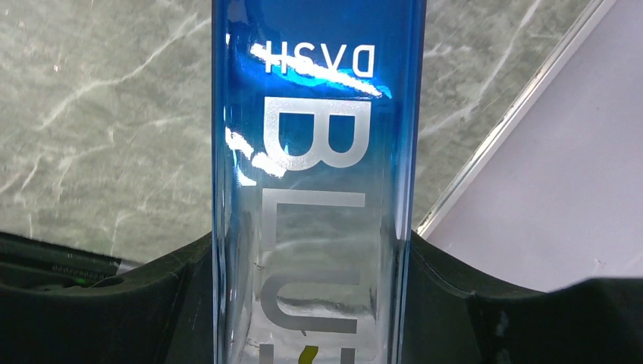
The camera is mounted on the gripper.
If I'm looking through this camera, how far away is the blue square bottle @ [318, 182] (cm)? No need to be exact.
=> About 9 cm
Distance between the blue square bottle @ [318, 182] and point [384, 139] please
Give it in cm. No need to be exact.
=> About 2 cm
From the camera's point of view, which is nearer: point [384, 139] or point [597, 176]?
=> Point [384, 139]
Please identify which of point [544, 191] and point [76, 133] is nearest the camera.
=> Point [76, 133]
camera distance: point [187, 39] less than point [302, 95]?
=> No
What's the depth of point [554, 79] in this frame (cm)? No need to be exact.
=> About 27 cm
Length of the straight line joining point [76, 133] and point [554, 79] (cm)? No need to be exact.
=> About 35 cm
